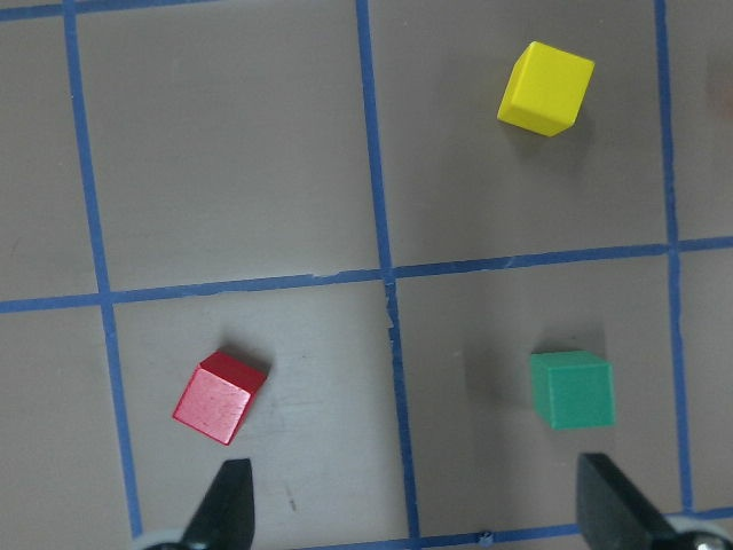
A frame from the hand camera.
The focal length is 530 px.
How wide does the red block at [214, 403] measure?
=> 50 millimeters
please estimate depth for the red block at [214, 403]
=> 399 millimeters
